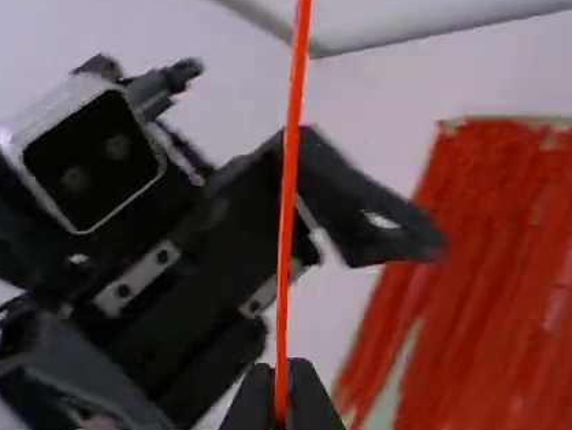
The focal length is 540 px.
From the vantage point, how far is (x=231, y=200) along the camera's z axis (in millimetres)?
212

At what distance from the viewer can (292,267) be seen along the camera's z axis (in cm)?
24.8

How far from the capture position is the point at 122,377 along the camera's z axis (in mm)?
166

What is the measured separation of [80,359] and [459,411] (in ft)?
1.26

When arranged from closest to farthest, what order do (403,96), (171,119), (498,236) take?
(498,236) → (403,96) → (171,119)

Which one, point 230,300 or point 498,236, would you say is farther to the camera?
point 498,236

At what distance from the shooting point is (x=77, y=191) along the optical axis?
0.578 feet

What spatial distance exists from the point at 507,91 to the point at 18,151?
0.53 m

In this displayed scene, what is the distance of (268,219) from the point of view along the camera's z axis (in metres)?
0.22

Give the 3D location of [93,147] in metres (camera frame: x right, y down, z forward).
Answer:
(-0.063, -0.022, 0.174)

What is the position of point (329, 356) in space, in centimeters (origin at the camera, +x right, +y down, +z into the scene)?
(5.1, 16.9, 65.1)

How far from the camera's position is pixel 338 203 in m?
0.21

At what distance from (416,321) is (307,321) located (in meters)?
0.20

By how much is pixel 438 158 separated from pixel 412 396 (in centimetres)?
25.8

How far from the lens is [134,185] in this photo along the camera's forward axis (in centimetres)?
18.5

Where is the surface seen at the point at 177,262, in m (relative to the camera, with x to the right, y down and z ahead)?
(-0.043, 0.019, 0.213)

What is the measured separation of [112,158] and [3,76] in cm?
69.1

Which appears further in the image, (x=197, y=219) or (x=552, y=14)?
(x=552, y=14)

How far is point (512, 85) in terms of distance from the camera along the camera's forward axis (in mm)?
563

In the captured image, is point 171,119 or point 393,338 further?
point 171,119

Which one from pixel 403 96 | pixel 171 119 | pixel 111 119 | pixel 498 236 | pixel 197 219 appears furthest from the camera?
pixel 171 119

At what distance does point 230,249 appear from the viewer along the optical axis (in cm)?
21.6

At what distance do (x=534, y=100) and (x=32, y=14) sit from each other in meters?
0.67
